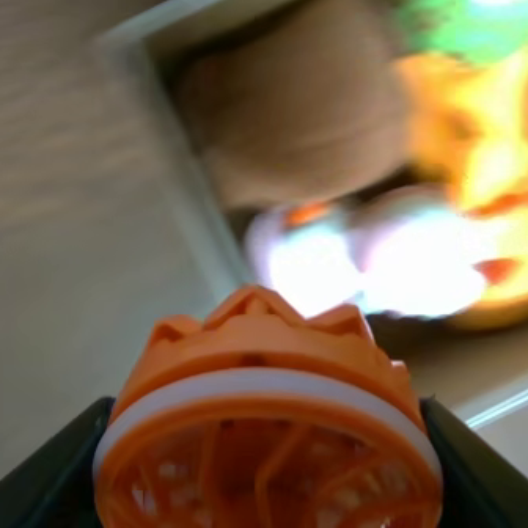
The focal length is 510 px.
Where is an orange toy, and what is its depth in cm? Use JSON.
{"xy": [266, 432], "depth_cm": 7.0}
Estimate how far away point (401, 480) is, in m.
0.072
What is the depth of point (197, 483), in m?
0.073
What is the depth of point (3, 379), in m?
0.282
